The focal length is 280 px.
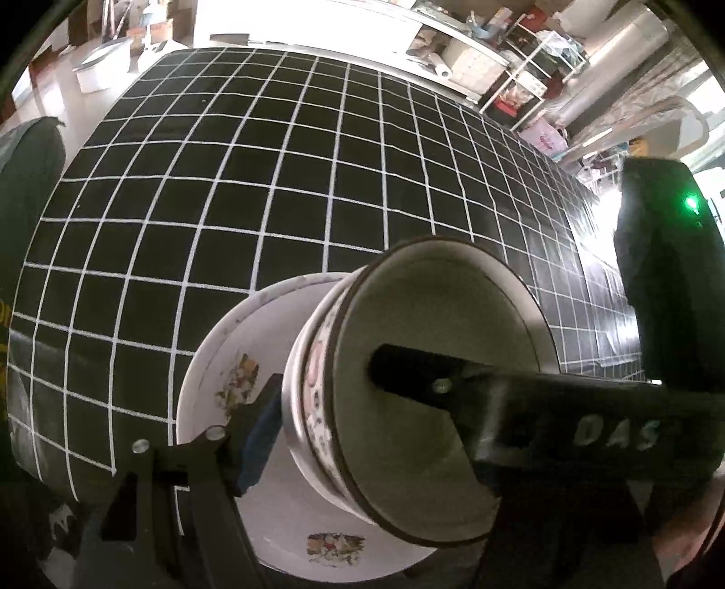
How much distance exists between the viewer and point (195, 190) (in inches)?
6.39

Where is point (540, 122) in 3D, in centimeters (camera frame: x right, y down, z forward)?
(118.6, -123.0, 131.0)

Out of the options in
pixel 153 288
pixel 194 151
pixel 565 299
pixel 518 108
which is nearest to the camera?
pixel 153 288

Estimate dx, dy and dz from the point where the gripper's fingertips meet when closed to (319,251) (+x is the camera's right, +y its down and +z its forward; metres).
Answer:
(-0.031, -0.070, 0.052)

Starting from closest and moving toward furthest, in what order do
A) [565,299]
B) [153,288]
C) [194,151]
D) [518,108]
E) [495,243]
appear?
[153,288]
[194,151]
[495,243]
[565,299]
[518,108]

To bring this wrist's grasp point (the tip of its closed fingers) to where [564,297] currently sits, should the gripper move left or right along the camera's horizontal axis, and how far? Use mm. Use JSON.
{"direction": "right", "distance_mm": 256}

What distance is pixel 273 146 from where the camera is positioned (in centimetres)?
19.8

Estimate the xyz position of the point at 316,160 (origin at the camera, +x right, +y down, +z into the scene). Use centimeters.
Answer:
(-4.2, -12.0, 20.9)

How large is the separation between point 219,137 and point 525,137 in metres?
2.04

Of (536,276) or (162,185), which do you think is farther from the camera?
(536,276)

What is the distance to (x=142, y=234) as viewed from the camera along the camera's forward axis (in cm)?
13.9

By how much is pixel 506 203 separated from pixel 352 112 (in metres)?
0.21

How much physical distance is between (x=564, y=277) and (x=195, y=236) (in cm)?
41.2

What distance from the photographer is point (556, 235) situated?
0.33m

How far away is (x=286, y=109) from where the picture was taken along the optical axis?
0.22 m

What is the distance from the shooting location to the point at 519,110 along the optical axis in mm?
1311

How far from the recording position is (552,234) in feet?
1.07

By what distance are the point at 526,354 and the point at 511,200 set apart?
257 millimetres

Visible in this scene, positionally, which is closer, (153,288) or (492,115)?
(153,288)

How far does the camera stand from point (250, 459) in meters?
0.07

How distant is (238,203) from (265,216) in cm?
2.4

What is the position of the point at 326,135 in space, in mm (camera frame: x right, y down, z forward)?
(-37, -156, 223)

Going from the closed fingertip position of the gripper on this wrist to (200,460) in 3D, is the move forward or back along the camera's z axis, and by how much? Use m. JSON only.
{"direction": "back", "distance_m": 0.072}

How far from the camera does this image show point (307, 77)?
0.820 feet

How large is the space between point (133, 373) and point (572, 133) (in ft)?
7.99

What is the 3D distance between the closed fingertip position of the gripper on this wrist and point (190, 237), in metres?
0.14
